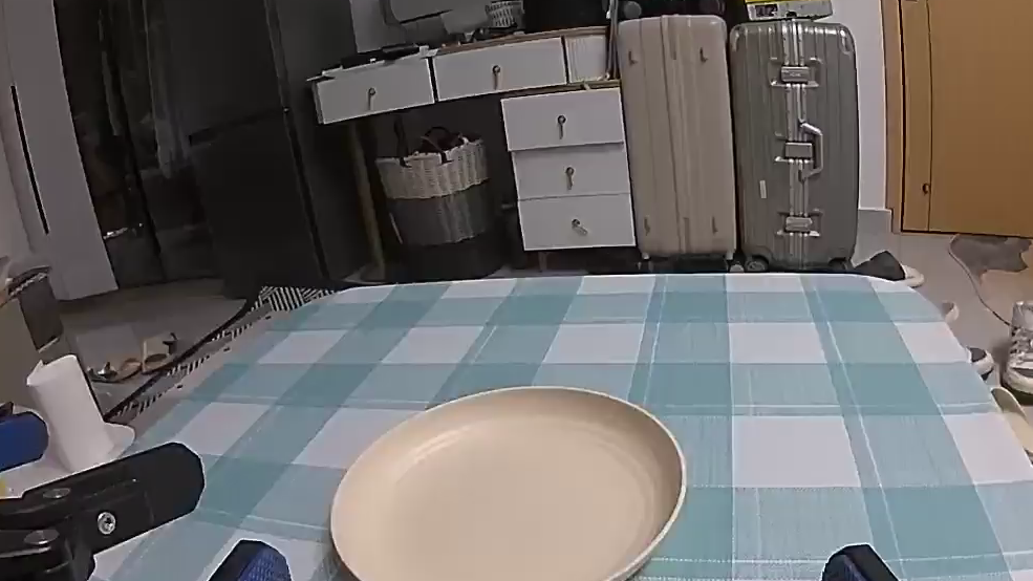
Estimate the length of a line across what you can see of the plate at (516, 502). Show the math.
Actual size ≈ 19.4 cm
Opposite edges: (333, 541), (685, 470)
Size in the image = √((685 − 333)² + (541 − 470)²) = 359 px
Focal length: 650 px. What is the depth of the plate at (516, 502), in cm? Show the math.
Depth = focal length × actual size / size in the image = 650 × 19.4 / 359 = 35.1 cm
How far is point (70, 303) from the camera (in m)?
2.643
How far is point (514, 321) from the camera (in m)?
0.606
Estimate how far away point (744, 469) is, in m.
0.373
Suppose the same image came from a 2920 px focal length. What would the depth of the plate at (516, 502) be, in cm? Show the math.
Depth = focal length × actual size / size in the image = 2920 × 19.4 / 359 = 157.8 cm
